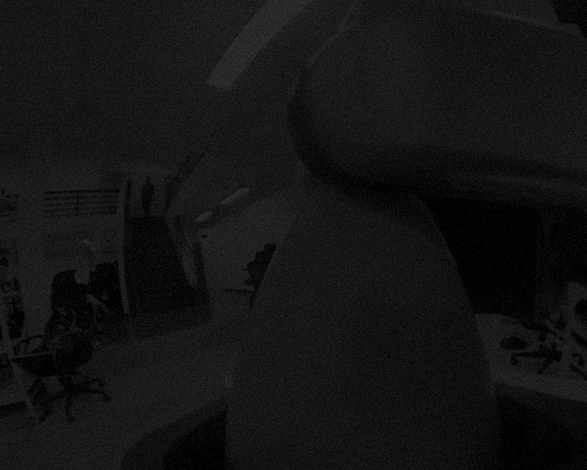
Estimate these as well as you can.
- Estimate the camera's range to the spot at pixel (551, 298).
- 1.9 inches or so.
